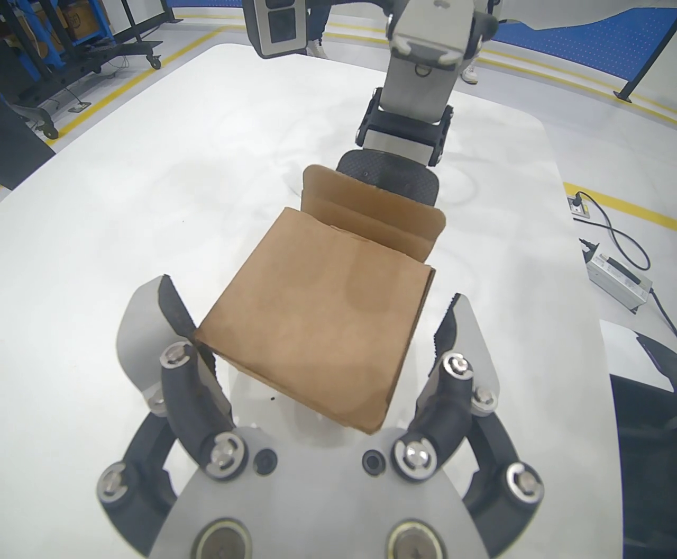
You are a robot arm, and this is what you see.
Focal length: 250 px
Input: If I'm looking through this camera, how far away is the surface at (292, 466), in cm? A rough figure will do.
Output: It's roughly 6cm from the lens.
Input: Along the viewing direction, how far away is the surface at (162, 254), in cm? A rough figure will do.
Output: The surface at (162, 254) sits about 21cm away.
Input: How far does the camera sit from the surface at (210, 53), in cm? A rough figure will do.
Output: It's about 42cm away.
